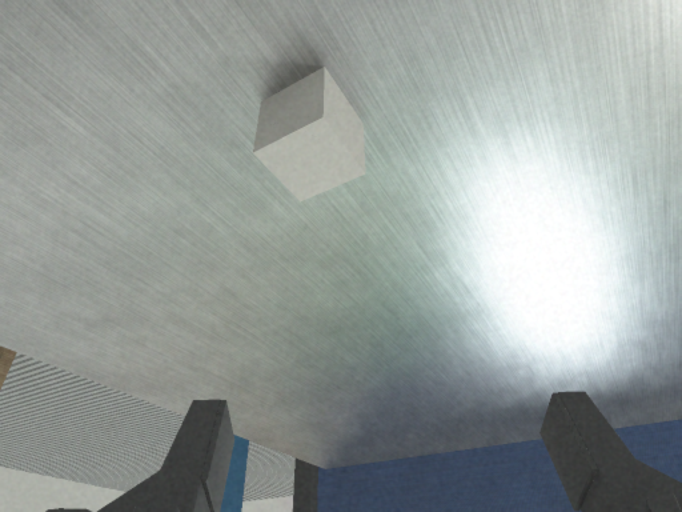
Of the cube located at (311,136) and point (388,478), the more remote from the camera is point (388,478).
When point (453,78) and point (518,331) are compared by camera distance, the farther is point (518,331).
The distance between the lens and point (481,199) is 22.7 cm.
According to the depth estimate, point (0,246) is 25.4 cm from the camera.
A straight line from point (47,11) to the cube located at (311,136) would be 9.5 cm long.
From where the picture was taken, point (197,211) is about 23.2 cm away.
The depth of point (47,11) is 15.4 cm.
